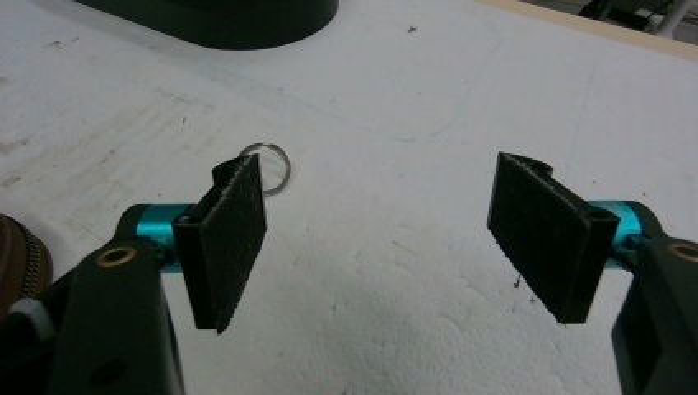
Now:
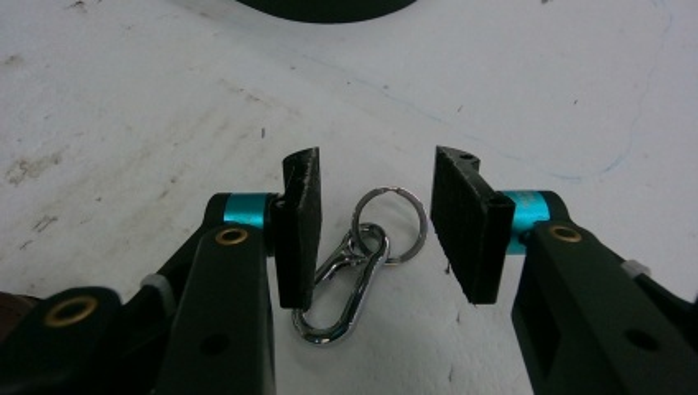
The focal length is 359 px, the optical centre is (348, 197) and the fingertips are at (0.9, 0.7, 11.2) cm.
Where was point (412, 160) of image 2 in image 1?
[291, 134]
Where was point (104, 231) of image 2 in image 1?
[55, 184]
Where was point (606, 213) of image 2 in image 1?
[429, 161]
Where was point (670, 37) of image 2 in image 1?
[498, 51]
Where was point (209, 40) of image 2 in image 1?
[153, 64]
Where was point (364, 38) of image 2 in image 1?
[270, 59]
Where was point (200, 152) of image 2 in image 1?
[134, 134]
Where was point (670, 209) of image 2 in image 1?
[476, 157]
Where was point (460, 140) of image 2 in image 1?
[329, 120]
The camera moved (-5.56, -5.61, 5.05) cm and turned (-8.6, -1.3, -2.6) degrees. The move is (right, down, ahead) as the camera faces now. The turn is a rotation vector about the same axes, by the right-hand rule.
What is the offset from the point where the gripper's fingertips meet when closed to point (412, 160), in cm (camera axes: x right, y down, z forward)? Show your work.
In image 1: (291, 134)
Lens distortion: small
With the camera's turn undone = (291, 134) rotated by (8.6, 1.3, 2.6) degrees = (302, 74)
Shift in x = 302 - 412 = -110 px
Pixels from centre = 302 - 348 = -46 px
Depth = (focal length * move right - pixels from centre * move ahead) / shift = (359 * (-5.56) - (-46) * 5.05) / (-110) = (-1996.04 - (-232.3)) / (-110) = -1763.74 / (-110) = 16.0 cm
Right of the camera = (x - centre x) * depth / focal length = (412 - 348) * 16.0 / 359 = 2.9 cm
Down from the camera = (y - centre y) * depth / focal length = (160 - 197) * 16.0 / 359 = -1.6 cm
From the fingertips = (right, down, depth) - fingertips = (2.9, -1.6, 16.0) - (0.9, 0.7, 11.2) = (2.0, -2.3, 4.8) cm
If I closed now, would that point be between the fingertips? no
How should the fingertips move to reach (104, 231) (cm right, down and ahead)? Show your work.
In image 1: (55, 184)
Lens distortion: small
With the camera's turn undone = (55, 184) rotated by (8.6, 1.3, 2.6) degrees = (65, 117)
Shift in y = 117 - 231 = -114 px
Pixels from centre = 117 - 197 = -80 px
Depth = (focal length * move down - pixels from centre * move ahead) / shift = (359 * (-5.61) - (-80) * 5.05) / (-114) = (-2013.99 - (-404)) / (-114) = -1609.99 / (-114) = 14.1 cm
Right of the camera = (x - centre x) * depth / focal length = (104 - 348) * 14.1 / 359 = -9.6 cm
Down from the camera = (y - centre y) * depth / focal length = (231 - 197) * 14.1 / 359 = 1.3 cm
From the fingertips = (right, down, depth) - fingertips = (-9.6, 1.3, 14.1) - (0.9, 0.7, 11.2) = (-10.5, 0.6, 2.9) cm
If I closed now, would that point be between the fingertips? no
